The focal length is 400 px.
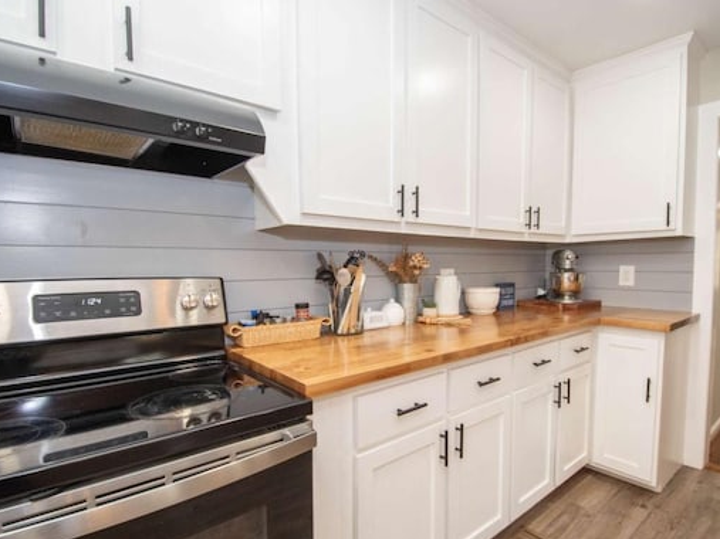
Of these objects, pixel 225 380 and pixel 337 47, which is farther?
pixel 337 47

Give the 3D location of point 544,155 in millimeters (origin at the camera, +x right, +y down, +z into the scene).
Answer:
(1042, -640, 2213)

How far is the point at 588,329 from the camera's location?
1950 millimetres

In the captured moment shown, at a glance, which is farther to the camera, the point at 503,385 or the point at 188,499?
the point at 503,385

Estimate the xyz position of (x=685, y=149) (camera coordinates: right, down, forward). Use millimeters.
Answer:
(1698, -623, 2016)

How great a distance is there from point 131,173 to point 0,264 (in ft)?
1.34

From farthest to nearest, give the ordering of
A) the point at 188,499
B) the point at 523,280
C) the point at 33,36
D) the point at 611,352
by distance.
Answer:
the point at 523,280
the point at 611,352
the point at 33,36
the point at 188,499

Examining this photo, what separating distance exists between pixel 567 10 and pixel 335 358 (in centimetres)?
186

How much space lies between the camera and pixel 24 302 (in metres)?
1.05

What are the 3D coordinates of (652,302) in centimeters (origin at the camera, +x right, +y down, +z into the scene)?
(178, 20, 233)

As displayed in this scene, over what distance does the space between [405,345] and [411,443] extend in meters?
0.32

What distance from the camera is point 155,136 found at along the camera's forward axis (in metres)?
0.97

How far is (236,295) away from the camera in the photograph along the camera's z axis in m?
1.46

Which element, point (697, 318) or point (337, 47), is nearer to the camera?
point (337, 47)

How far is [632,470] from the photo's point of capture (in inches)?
75.3

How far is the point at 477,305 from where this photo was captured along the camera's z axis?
7.07 ft

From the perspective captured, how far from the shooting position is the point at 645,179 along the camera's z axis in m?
2.12

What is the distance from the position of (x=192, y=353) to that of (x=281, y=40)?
1.01 m

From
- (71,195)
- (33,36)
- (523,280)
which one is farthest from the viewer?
(523,280)

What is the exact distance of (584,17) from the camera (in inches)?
72.7

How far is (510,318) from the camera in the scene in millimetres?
2019

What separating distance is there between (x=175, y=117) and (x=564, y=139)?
2.18m

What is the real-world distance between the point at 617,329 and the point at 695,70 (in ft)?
4.86
